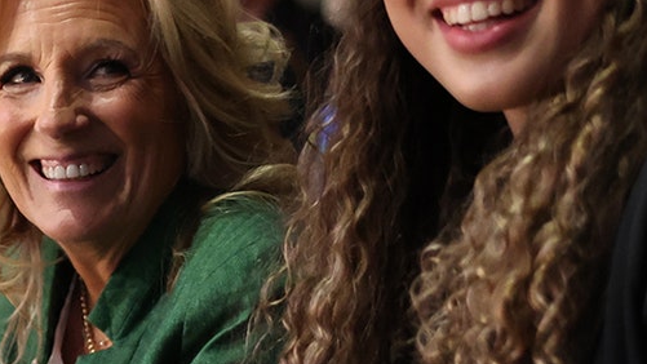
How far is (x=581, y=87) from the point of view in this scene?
1.28 m

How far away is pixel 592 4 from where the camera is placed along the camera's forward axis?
1.33 m

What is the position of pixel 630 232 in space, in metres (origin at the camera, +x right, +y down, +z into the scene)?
(0.21, 0.03, 1.12)

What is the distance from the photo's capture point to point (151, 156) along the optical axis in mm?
2002

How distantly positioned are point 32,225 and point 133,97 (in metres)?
0.28

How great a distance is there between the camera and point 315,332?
4.87ft

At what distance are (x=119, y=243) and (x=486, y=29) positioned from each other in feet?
2.58

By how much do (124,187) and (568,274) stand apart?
0.91 metres

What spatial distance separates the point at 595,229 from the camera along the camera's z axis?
1.19 m

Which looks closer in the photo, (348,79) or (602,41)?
(602,41)

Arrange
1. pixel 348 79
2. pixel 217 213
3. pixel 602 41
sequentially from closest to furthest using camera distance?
pixel 602 41, pixel 348 79, pixel 217 213

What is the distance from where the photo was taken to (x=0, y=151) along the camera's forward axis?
2032 millimetres

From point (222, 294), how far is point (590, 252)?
2.19ft

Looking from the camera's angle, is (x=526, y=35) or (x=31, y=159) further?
(x=31, y=159)

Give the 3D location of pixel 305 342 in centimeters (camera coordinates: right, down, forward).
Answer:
(-2, 15, 150)

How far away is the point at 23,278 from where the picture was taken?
2140 mm

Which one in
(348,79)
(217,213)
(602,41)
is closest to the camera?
(602,41)

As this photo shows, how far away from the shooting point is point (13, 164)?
6.66ft

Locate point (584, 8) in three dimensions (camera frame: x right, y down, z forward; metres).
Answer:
(0.21, -0.14, 1.33)

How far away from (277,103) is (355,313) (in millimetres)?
711

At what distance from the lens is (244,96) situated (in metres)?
2.07

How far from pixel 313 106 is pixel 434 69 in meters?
0.40

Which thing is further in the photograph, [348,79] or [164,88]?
[164,88]
